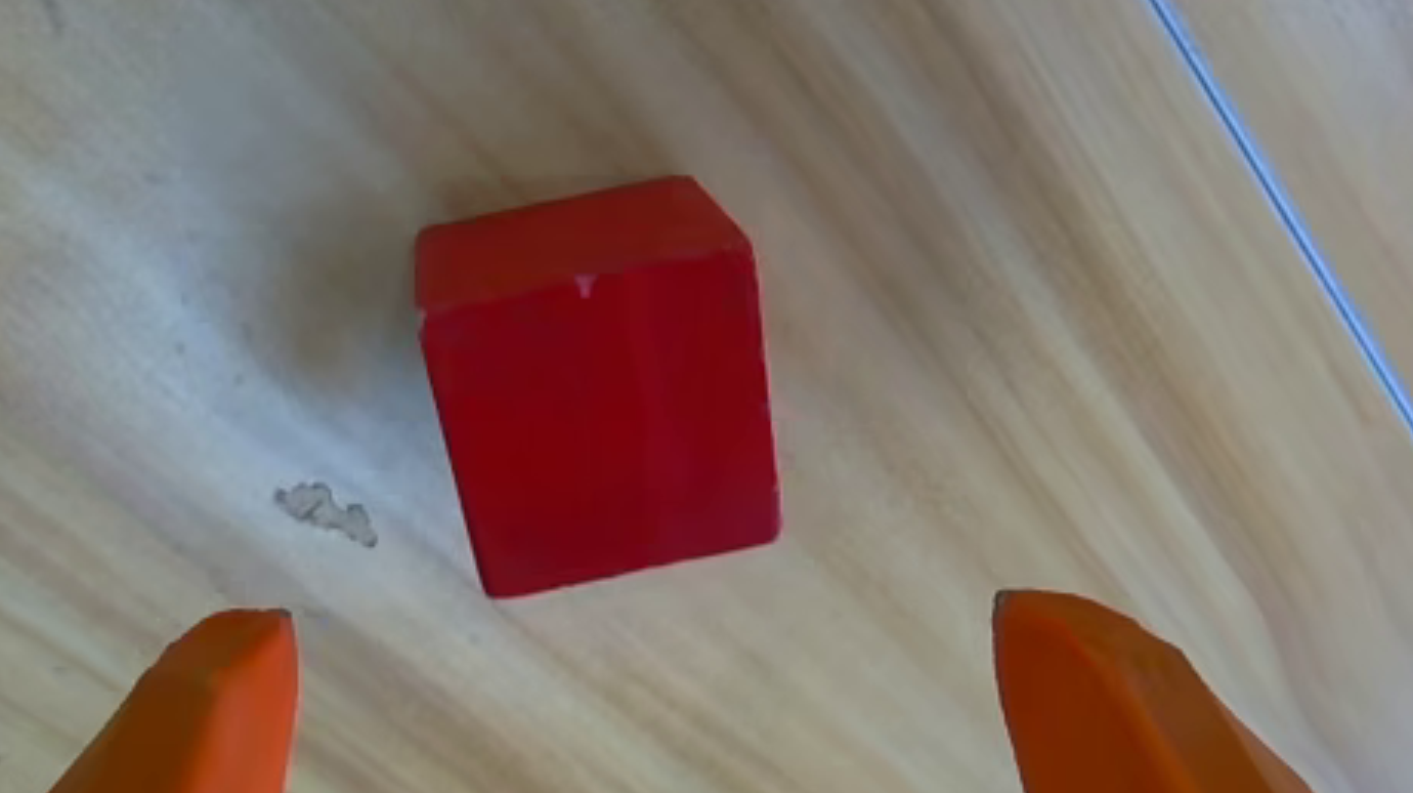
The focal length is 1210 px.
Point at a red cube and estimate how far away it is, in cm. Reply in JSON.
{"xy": [591, 321], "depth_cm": 14.0}
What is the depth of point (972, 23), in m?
0.167
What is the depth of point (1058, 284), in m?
0.187
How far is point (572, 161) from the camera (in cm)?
17.0
